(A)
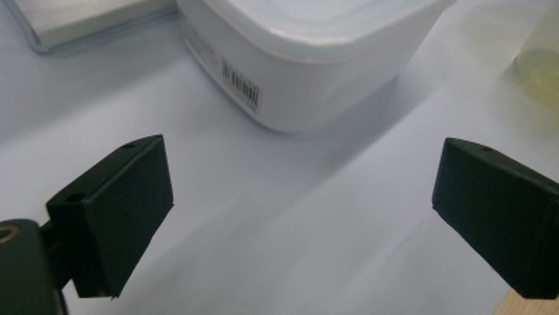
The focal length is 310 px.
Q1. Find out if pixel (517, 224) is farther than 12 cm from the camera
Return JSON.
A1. {"value": false}

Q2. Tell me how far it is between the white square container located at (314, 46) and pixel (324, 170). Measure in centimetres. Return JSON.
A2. {"value_cm": 6.7}

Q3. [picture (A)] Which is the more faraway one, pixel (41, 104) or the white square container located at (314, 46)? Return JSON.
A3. {"value": "pixel (41, 104)"}

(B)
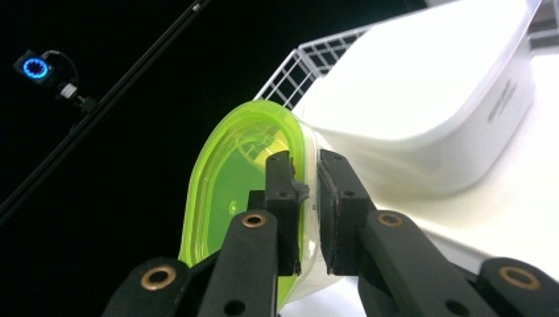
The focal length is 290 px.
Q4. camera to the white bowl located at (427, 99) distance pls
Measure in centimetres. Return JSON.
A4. {"value_cm": 15.3}

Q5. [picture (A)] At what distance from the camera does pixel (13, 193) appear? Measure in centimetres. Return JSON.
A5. {"value_cm": 12.9}

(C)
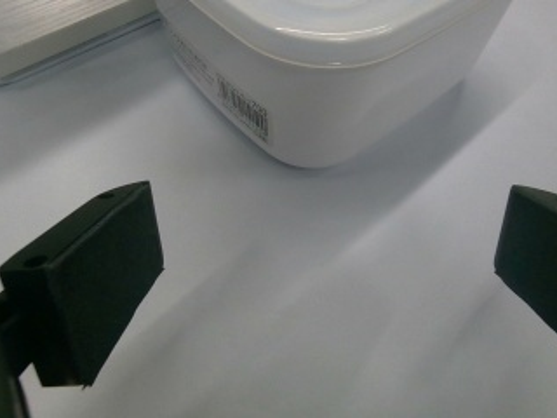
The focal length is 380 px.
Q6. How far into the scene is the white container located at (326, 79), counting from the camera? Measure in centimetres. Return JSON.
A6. {"value_cm": 10.0}

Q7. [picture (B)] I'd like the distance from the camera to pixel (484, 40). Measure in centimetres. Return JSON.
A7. {"value_cm": 15.2}

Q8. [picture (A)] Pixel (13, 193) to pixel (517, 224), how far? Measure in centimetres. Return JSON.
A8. {"value_cm": 17.8}

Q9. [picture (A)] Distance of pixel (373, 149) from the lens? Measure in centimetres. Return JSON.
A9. {"value_cm": 16.4}

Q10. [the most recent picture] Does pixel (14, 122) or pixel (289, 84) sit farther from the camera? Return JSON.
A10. {"value": "pixel (14, 122)"}

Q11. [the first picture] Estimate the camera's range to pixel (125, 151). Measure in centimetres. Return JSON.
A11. {"value_cm": 8.4}

